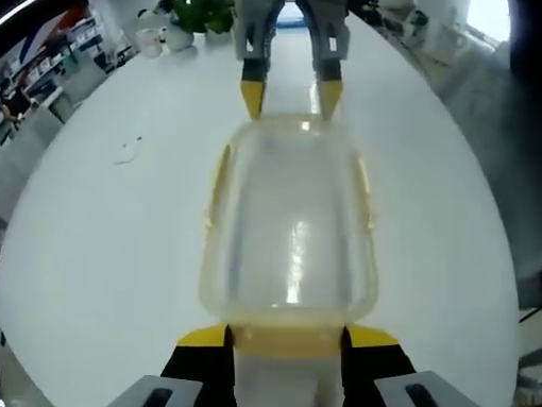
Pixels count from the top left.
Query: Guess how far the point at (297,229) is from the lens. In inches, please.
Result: About 8.0 inches from the camera.
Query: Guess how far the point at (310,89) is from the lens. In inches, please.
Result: About 14.6 inches from the camera.
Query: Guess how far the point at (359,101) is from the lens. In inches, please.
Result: About 13.5 inches from the camera.
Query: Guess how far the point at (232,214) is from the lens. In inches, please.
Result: About 8.6 inches from the camera.
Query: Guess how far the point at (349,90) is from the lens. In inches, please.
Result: About 14.3 inches from the camera.
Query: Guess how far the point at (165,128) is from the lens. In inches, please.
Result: About 14.1 inches from the camera.
